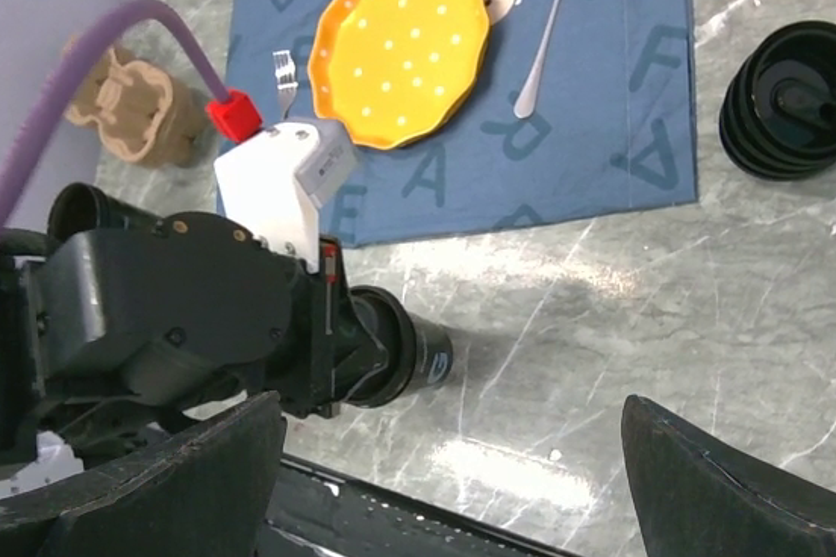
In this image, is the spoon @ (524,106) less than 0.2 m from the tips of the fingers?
no
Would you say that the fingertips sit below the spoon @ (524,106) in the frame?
yes
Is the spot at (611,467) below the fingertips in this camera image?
yes
